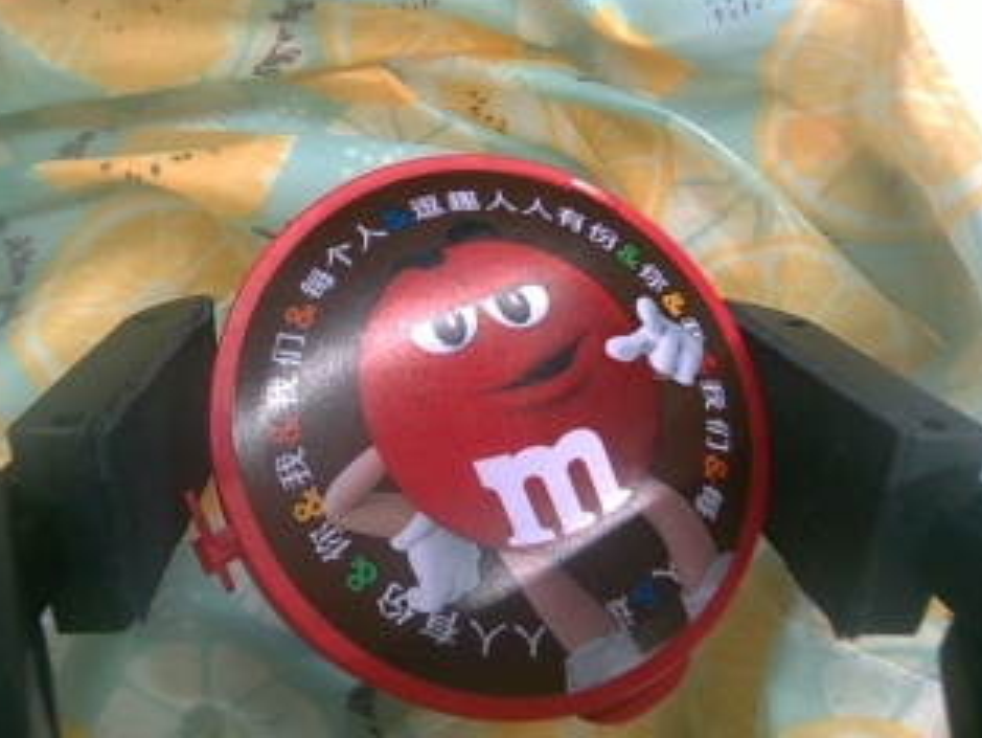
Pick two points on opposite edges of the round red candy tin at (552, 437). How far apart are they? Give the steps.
Actual span ≈ 6.8 cm
Opposite edges: (214, 429), (763, 443)
Span in pixels = √((763 - 214)² + (443 - 429)²) = 549 px
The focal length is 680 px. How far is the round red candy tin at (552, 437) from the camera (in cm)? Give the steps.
Distance = focal length × actual span / span in pixels = 680 × 6.8 / 549 = 8.4 cm
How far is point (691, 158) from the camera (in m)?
0.137
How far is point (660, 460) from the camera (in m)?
0.082
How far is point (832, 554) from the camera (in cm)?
7.9
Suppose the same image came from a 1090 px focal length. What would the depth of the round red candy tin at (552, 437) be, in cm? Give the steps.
Distance = focal length × actual span / span in pixels = 1090 × 6.8 / 549 = 13.5 cm
